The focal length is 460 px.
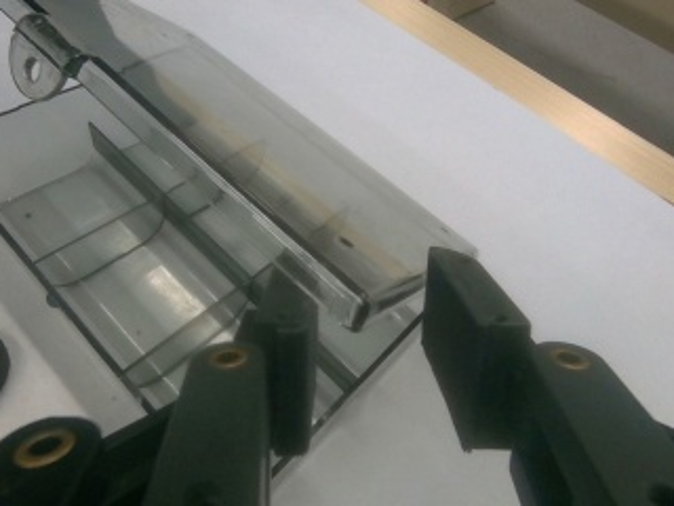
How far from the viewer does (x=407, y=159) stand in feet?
0.939

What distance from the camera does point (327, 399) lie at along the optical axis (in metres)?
0.186

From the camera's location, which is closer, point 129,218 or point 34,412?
point 34,412

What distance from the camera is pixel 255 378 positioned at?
64 millimetres

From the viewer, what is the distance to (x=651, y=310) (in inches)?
9.89

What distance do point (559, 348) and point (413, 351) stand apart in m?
0.141

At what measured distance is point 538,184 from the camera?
0.968 feet

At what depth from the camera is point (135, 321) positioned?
193 mm

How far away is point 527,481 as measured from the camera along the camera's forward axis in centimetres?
6.8

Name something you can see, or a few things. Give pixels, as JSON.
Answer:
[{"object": "lid", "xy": [234, 159]}]

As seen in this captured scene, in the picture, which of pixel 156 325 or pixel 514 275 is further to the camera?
pixel 514 275

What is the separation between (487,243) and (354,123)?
114 mm

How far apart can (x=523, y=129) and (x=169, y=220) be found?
9.85 inches

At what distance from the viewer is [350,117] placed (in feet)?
0.983

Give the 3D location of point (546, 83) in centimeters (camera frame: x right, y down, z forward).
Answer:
(19.0, -15.4, 41.6)

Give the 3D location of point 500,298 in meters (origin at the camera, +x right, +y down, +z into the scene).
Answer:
(0.029, 0.008, 0.081)

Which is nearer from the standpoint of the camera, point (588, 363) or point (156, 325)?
point (588, 363)

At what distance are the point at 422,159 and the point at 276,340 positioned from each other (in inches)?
9.30
